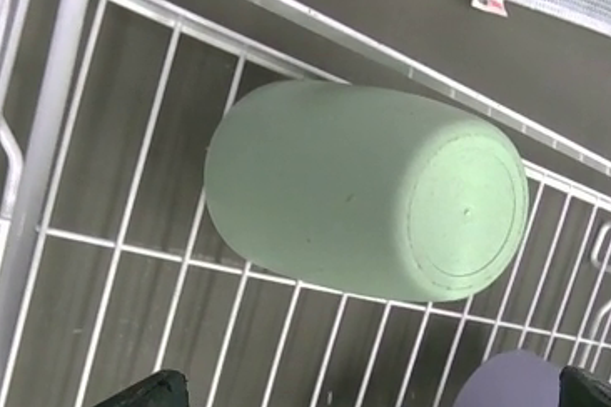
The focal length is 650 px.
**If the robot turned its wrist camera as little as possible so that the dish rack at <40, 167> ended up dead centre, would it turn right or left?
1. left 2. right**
1. left

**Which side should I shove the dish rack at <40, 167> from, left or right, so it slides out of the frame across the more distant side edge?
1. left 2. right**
1. left

